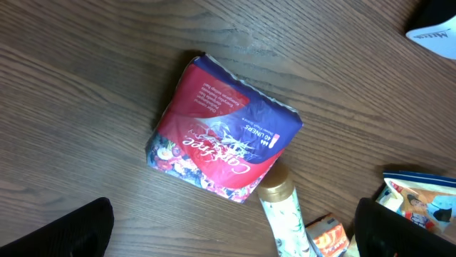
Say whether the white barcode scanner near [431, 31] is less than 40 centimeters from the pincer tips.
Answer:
yes
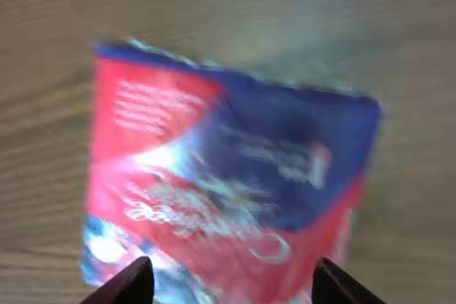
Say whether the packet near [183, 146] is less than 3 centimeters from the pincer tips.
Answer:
no
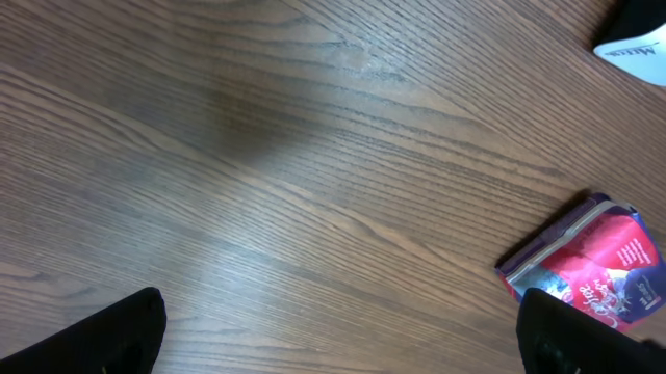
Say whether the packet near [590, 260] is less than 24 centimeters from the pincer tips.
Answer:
no
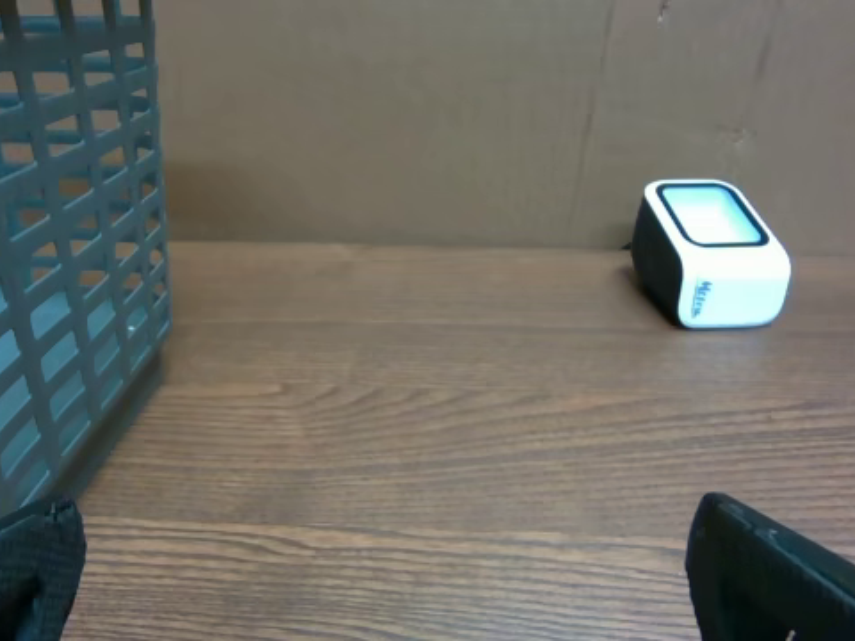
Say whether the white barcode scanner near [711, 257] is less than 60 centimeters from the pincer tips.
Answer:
yes
